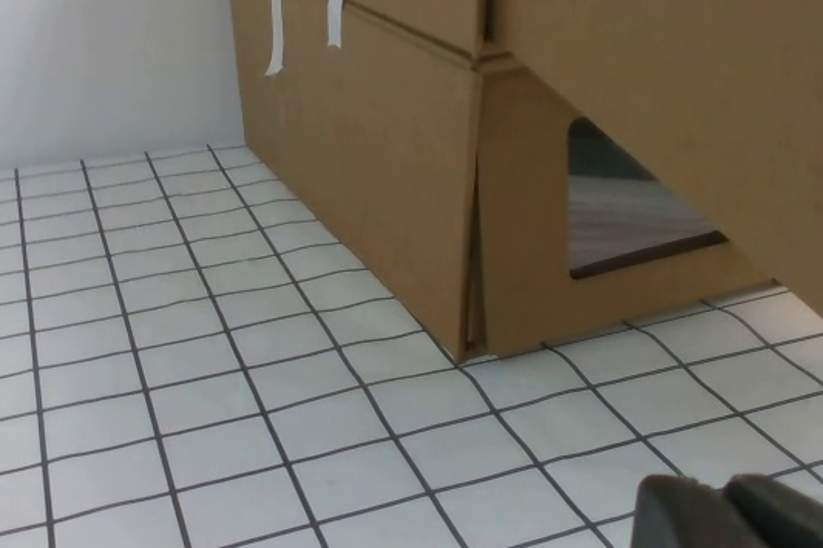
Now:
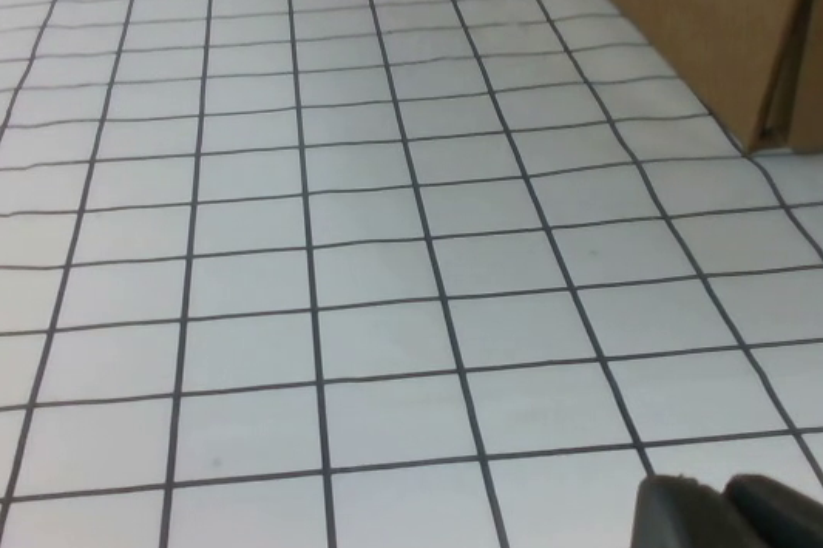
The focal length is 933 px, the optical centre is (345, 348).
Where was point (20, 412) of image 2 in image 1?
out of view
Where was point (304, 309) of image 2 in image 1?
out of view
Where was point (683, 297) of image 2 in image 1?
[415, 517]
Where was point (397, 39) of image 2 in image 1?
[134, 286]
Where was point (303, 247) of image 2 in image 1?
[43, 523]
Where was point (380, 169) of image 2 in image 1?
[122, 423]
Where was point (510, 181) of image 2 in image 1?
[250, 419]
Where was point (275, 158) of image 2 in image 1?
[12, 427]
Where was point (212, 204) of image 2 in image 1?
out of view
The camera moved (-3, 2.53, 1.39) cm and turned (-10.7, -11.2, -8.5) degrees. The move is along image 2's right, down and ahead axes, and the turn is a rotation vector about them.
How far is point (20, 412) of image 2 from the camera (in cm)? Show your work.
Same point in image 1: out of view, so can't triangulate
Depth: about 30.9 cm
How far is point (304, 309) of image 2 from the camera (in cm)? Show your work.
Same point in image 1: out of view, so can't triangulate
Depth: about 34.4 cm
